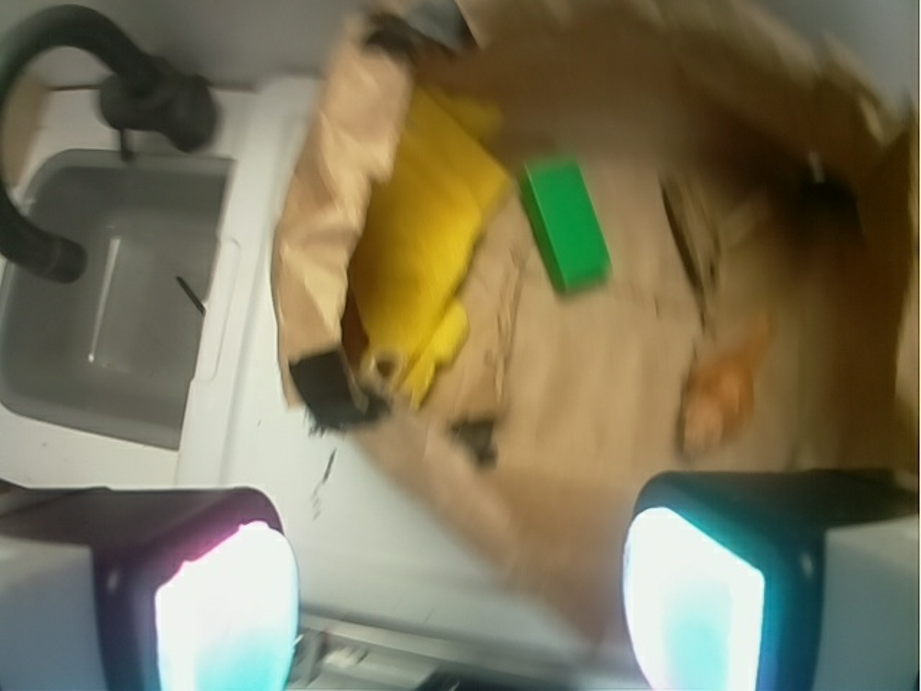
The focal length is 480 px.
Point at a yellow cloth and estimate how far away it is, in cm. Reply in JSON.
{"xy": [426, 215], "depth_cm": 22.9}
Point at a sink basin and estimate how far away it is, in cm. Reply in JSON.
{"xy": [101, 349], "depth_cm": 35.4}
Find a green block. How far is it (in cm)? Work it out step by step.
Location: (554, 193)
Opposite edges: (535, 233), (594, 213)
Size in pixels = sqrt((594 - 535)**2 + (233 - 213)**2) = 62 px
Actual size ~ 3.2 cm
Depth = focal length * actual size / size in pixels = 480 * 3.2 / 62 = 24.8 cm
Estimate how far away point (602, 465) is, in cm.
23.8
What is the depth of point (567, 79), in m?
0.23
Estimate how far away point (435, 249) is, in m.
0.23
